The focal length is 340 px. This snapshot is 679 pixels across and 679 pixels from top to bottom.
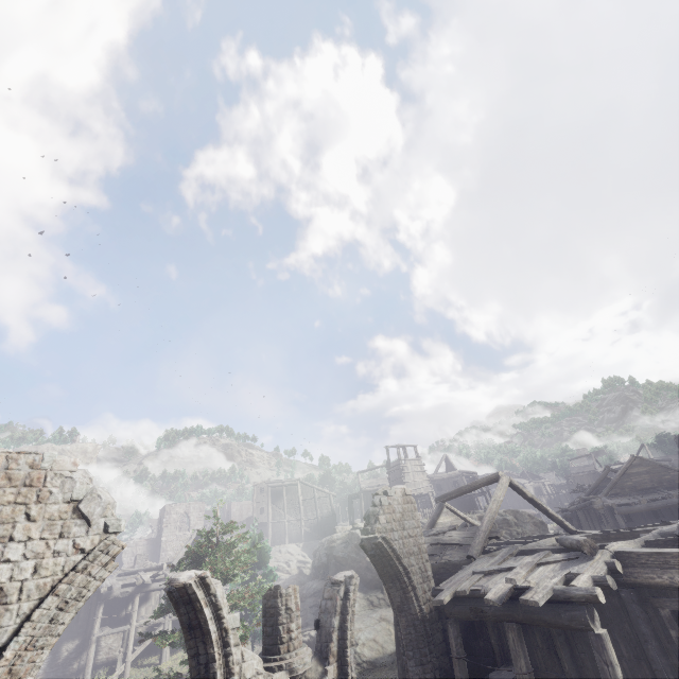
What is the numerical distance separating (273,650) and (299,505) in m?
46.7

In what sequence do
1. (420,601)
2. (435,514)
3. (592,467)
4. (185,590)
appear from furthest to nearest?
1. (592,467)
2. (435,514)
3. (420,601)
4. (185,590)

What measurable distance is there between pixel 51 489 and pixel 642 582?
14303 mm

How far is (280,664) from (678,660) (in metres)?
9.63

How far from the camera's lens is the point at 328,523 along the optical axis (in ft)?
171

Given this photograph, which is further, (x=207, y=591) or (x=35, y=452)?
(x=207, y=591)

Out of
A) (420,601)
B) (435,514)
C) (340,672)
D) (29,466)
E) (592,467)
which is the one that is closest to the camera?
(29,466)

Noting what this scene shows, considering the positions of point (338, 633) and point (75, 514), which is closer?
point (75, 514)

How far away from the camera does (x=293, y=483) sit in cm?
5269

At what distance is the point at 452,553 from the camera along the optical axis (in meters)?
14.4

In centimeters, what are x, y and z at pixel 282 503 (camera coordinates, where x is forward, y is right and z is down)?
(5306, -887, 2562)

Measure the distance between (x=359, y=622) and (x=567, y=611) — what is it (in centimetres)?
1841

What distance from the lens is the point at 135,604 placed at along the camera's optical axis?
83.9ft

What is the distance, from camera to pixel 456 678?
10.4 metres

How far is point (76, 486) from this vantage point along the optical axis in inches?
268

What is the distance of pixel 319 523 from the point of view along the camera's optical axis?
51938mm

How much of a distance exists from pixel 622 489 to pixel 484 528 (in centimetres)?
2733

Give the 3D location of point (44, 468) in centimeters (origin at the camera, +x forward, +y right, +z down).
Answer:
(661, -575, 251)

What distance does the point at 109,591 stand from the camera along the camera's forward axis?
25188mm

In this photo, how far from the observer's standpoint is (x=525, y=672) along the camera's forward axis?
351 inches

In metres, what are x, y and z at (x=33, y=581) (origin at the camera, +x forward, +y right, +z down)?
(5.86, -5.28, 4.18)

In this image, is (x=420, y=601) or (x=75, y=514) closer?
(x=75, y=514)

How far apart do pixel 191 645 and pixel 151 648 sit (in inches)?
1128
